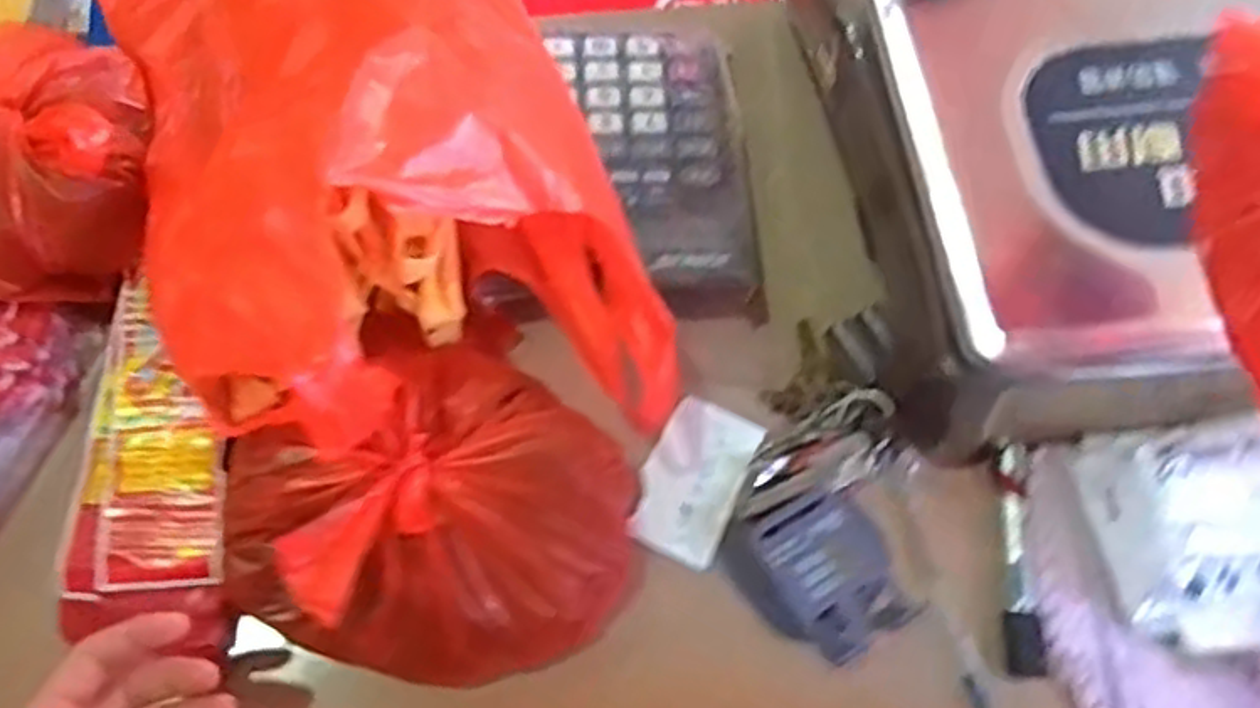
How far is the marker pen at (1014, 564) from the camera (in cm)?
52.5
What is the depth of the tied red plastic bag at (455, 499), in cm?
49.4
